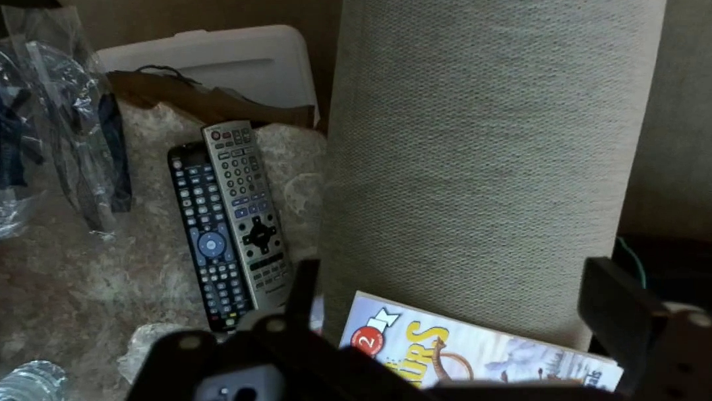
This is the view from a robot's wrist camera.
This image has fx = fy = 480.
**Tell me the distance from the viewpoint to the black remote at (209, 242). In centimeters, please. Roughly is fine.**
49 centimetres.

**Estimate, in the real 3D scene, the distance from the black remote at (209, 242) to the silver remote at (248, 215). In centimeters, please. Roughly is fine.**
5 centimetres.

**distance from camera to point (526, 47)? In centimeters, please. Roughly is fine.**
34 centimetres.

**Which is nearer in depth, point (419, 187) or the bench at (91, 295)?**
Point (419, 187).

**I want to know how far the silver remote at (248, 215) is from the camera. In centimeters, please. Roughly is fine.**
49 centimetres.

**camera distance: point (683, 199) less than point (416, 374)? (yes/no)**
No.

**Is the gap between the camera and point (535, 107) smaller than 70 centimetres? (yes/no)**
Yes.

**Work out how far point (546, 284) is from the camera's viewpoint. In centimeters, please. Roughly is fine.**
38 centimetres.

